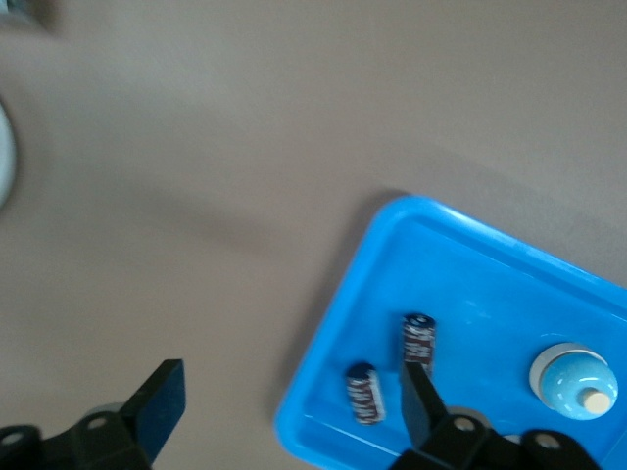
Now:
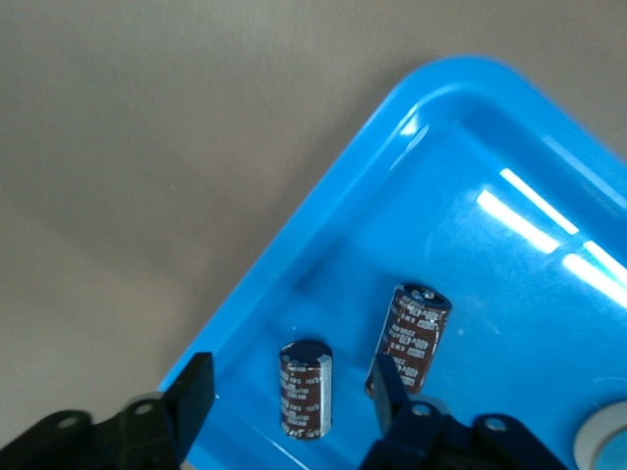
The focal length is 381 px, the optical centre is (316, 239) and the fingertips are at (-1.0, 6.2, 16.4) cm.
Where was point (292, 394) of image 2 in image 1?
[358, 398]
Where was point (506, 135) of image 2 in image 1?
[444, 228]
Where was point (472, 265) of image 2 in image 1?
[442, 294]
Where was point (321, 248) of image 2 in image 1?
[353, 308]
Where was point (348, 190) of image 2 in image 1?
[363, 276]
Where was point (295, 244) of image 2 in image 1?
[339, 311]
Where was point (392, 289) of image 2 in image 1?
[399, 320]
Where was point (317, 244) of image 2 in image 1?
[351, 307]
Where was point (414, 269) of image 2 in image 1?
[410, 305]
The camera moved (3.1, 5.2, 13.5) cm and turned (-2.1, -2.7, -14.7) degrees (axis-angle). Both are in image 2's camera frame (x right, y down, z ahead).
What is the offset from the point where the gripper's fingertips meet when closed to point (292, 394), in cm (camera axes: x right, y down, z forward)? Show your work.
Same point in image 1: (358, 398)
Lens distortion: small
Without the rotation = (358, 398) rotated by (2.1, 2.7, 14.7) degrees = (336, 390)
Shift in x = 336 - 292 = 44 px
Pixels from centre = 336 - 316 = 20 px
Depth = (focal length · move right - pixels from centre · move ahead) / shift = (381 · 3.1 - 20 · 13.5) / 44 = (1181.1 - 270) / 44 = 911.1 / 44 = 20.7 cm
Right of the camera = (x - centre x) · depth / focal length = (292 - 316) · 20.7 / 381 = -1.3 cm
Down from the camera = (y - centre y) · depth / focal length = (394 - 239) · 20.7 / 381 = 8.4 cm
From the fingertips = (right, down, depth) - fingertips = (-1.3, 8.4, 20.7) - (-1.0, 6.2, 16.4) = (-0.3, 2.2, 4.3) cm
Is that point where the fingertips would close? no
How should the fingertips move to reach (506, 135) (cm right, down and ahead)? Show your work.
Same point in image 1: (444, 228)
Lens distortion: small
Without the rotation = (444, 228) rotated by (2.1, 2.7, 14.7) degrees = (465, 250)
Shift in y = 250 - 135 = 115 px
Pixels from centre = 250 - 239 = 11 px
Depth = (focal length · move down - pixels from centre · move ahead) / shift = (381 · 5.2 - 11 · 13.5) / 115 = (1981.2 - 148.5) / 115 = 1832.7 / 115 = 15.9 cm
Right of the camera = (x - centre x) · depth / focal length = (506 - 316) · 15.9 / 381 = 7.9 cm
Down from the camera = (y - centre y) · depth / focal length = (135 - 239) · 15.9 / 381 = -4.3 cm
From the fingertips = (right, down, depth) - fingertips = (7.9, -4.3, 15.9) - (-1.0, 6.2, 16.4) = (8.9, -10.5, -0.5) cm
Is that point where the fingertips would close? no
